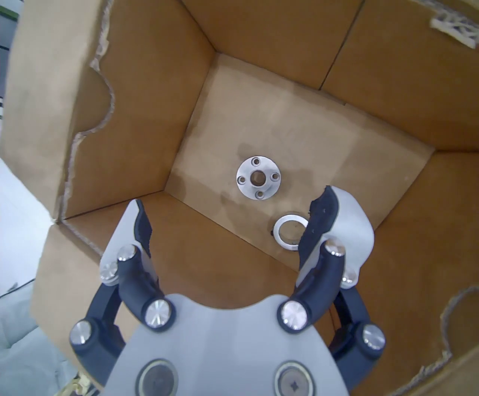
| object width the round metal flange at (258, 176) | 5.7 cm. |
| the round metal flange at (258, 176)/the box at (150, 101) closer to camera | The box. |
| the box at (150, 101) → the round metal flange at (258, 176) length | 14.9 cm. |
